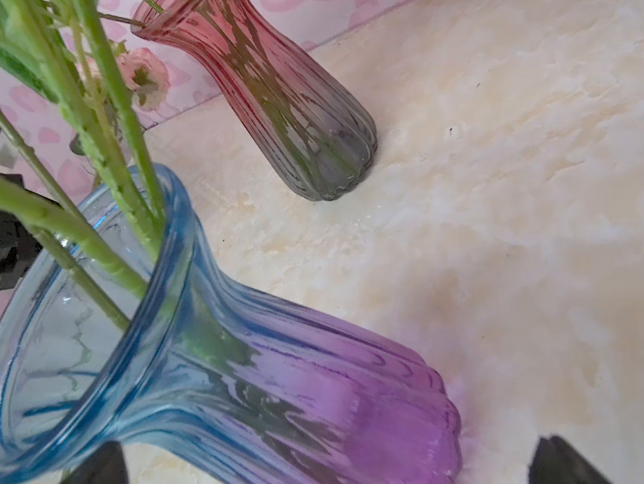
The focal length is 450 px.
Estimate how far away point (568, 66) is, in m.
0.353
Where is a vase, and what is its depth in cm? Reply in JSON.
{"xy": [302, 408], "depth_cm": 17.9}
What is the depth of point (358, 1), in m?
0.598
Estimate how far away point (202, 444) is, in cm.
16.3
